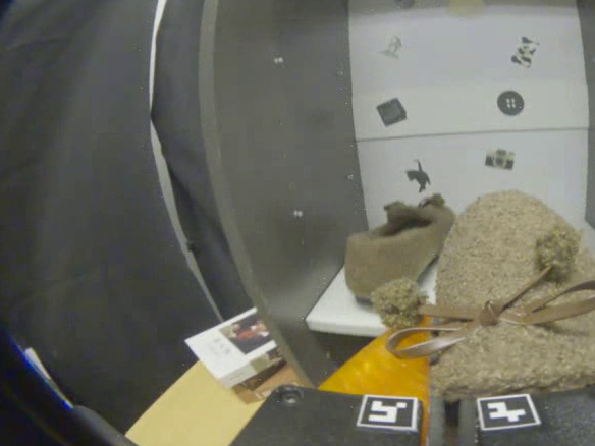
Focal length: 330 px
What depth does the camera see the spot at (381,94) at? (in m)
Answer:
roughly 0.430 m
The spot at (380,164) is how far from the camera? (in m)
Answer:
roughly 0.468 m
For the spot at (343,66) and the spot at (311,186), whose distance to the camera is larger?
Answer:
the spot at (343,66)
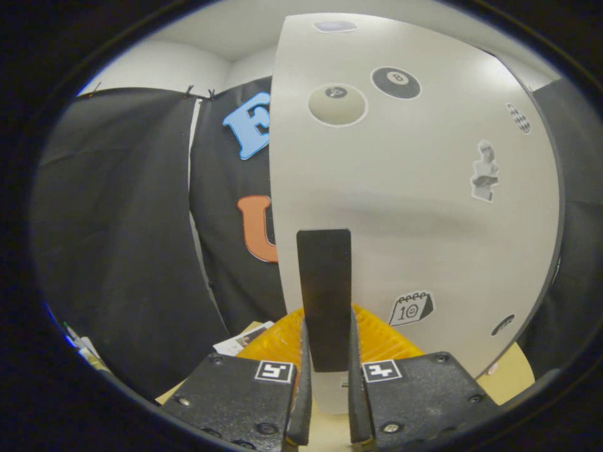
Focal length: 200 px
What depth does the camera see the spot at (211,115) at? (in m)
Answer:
roughly 0.875 m
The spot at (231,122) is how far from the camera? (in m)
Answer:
roughly 0.838 m
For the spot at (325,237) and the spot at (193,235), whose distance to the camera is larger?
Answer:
the spot at (193,235)
